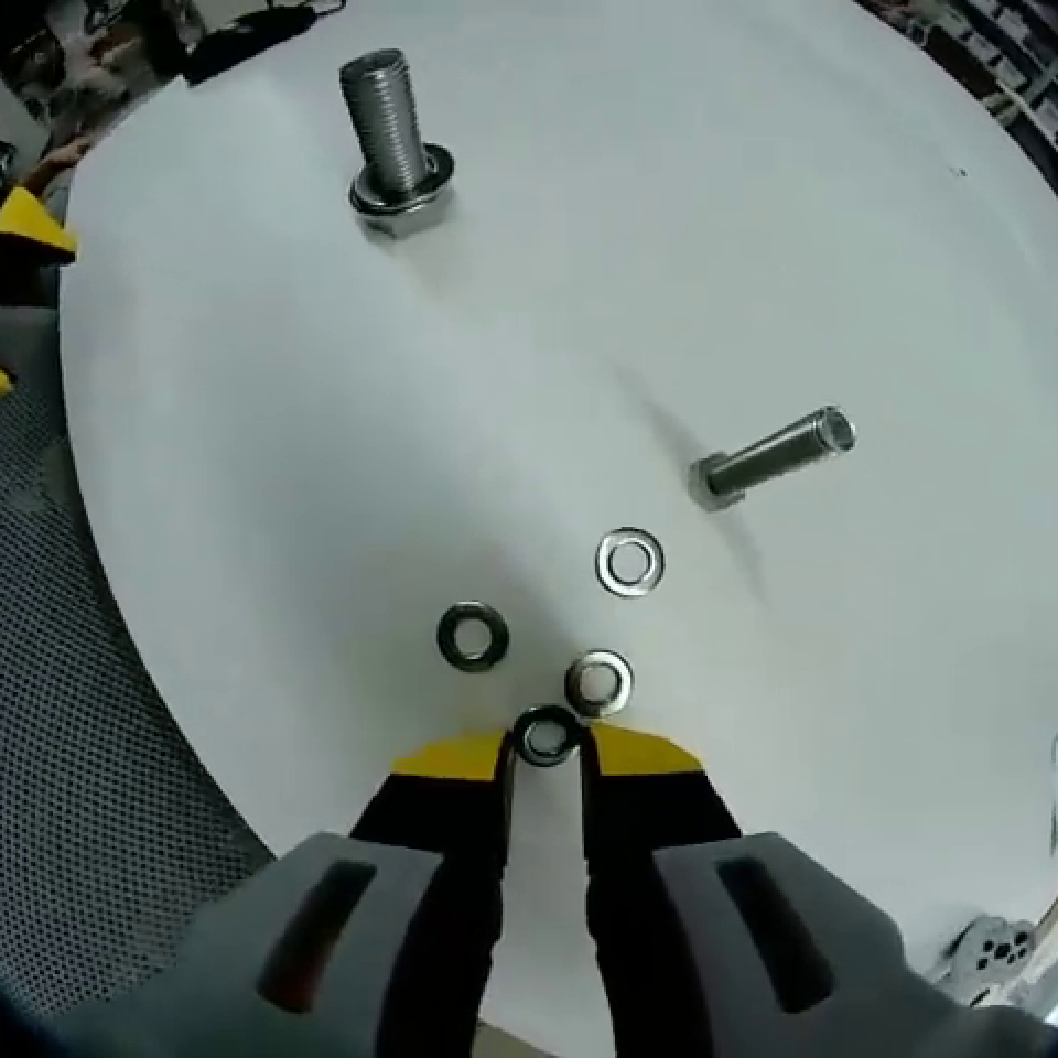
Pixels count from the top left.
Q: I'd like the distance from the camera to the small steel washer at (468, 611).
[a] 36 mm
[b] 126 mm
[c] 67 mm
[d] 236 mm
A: [b] 126 mm
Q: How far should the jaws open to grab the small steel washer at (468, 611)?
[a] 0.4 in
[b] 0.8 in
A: [b] 0.8 in
